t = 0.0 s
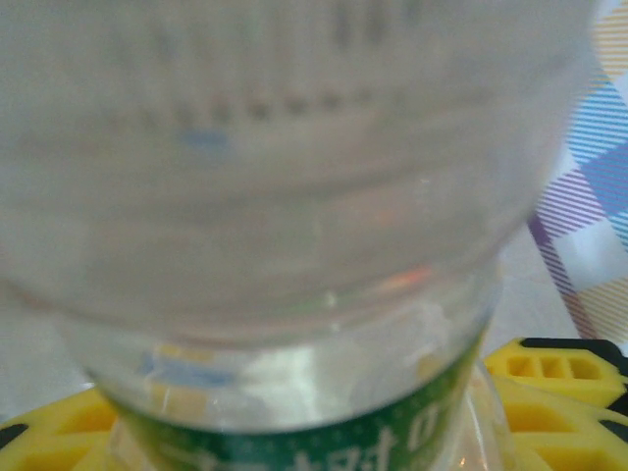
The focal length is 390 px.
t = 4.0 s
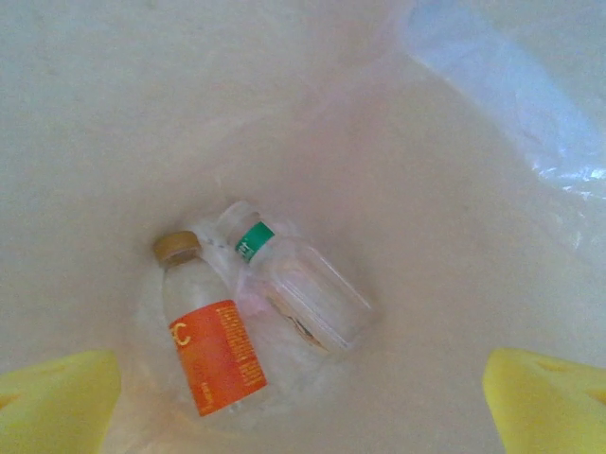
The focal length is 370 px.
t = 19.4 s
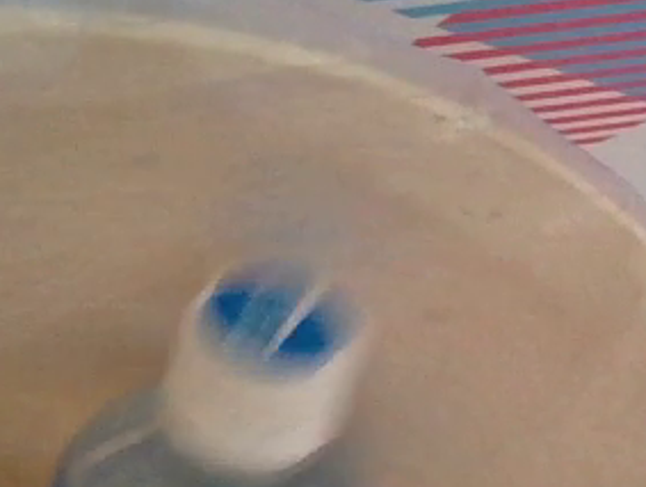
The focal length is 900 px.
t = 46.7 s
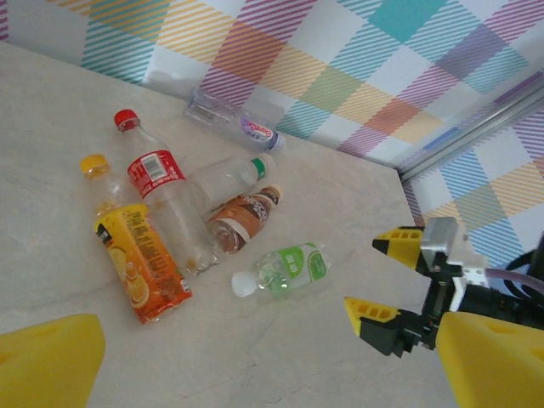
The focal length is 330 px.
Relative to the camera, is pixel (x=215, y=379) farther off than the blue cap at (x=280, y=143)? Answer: No
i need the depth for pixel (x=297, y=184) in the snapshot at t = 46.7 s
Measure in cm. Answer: 63.4 cm
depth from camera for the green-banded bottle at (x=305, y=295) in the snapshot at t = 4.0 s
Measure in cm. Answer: 34.5 cm
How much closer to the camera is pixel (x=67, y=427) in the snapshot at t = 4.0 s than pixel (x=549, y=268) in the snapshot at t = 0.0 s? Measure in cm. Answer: 56.5 cm
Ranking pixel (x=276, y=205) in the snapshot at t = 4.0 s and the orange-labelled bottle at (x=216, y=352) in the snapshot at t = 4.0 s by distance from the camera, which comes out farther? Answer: Pixel (x=276, y=205) in the snapshot at t = 4.0 s
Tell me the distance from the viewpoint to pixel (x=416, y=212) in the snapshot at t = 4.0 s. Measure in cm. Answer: 39.8 cm
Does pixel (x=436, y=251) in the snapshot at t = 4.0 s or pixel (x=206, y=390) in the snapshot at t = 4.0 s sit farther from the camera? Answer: Pixel (x=436, y=251) in the snapshot at t = 4.0 s
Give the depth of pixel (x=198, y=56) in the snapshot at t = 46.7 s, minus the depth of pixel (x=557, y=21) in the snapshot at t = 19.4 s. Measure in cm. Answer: 31.7 cm
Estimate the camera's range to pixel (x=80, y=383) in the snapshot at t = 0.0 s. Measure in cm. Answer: 25.8 cm
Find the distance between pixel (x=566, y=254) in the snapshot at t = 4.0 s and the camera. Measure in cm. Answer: 40.8 cm
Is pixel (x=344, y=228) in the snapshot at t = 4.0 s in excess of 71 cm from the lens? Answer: No
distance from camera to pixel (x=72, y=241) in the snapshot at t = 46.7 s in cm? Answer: 37.8 cm
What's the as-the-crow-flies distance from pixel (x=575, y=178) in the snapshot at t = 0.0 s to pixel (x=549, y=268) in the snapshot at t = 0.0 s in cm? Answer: 15.2 cm
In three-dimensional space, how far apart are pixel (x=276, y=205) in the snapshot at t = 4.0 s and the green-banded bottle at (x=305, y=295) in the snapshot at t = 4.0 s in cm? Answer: 9.8 cm
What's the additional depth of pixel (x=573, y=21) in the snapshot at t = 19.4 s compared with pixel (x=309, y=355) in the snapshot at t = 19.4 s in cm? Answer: 4.2 cm
